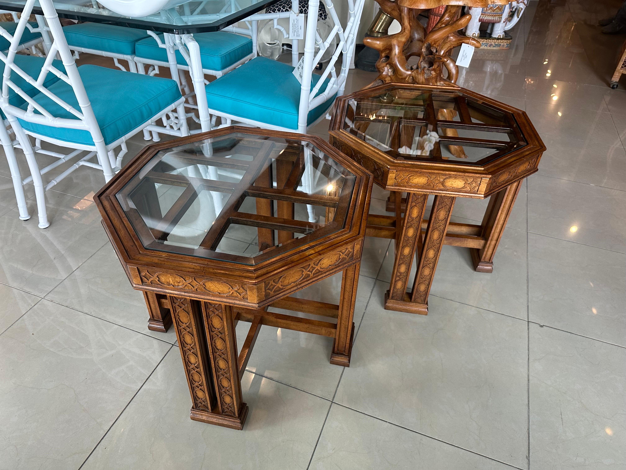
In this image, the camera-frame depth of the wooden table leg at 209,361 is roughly 124 centimetres.
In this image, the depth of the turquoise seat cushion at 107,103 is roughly 165 centimetres.
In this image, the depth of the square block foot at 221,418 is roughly 132 centimetres.
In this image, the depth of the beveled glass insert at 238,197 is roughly 115 centimetres.
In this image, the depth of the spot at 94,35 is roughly 234 centimetres.
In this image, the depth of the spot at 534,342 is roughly 156 centimetres.
